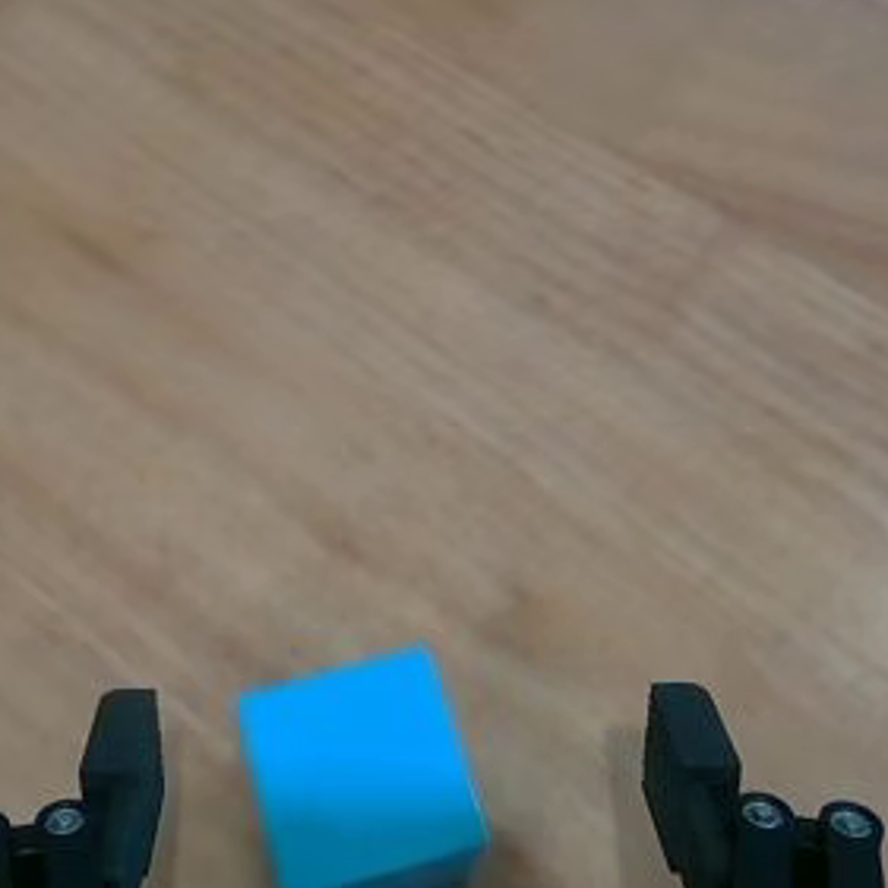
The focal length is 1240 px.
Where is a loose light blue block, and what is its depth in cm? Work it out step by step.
Position in the image: (355, 772)
Edge pixels: (262, 809), (467, 757)
Apparent span = sqrt((467 - 262)^2 + (809 - 757)^2) = 211 px
Actual span ≈ 3.0 cm
Distance from the camera = focal length * actual span / apparent span = 1240 * 3.0 / 211 = 17.6 cm
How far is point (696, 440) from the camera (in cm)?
23.6
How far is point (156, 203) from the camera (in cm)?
26.6
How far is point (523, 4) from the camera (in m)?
0.295
